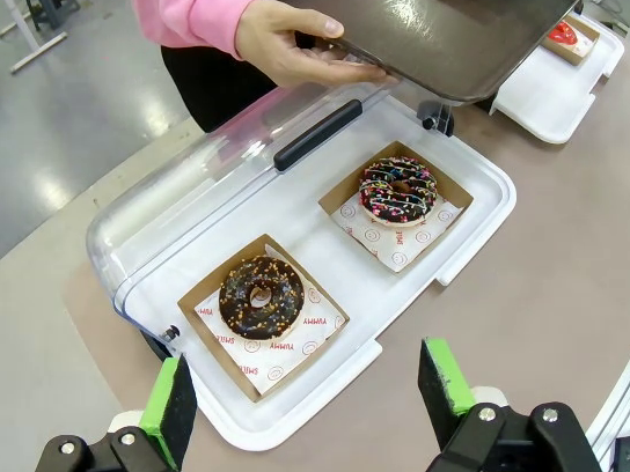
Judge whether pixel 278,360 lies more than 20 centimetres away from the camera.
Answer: Yes.
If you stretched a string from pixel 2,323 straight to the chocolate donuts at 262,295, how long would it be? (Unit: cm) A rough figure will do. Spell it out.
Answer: One hundred fifty-nine centimetres.
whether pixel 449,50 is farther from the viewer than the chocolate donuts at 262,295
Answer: No.
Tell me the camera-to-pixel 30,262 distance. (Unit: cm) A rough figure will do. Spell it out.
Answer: One hundred fifty-two centimetres.
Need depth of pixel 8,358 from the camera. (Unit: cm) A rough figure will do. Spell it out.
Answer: One hundred thirty-one centimetres.
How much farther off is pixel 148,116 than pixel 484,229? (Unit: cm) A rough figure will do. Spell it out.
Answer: One hundred forty-four centimetres.
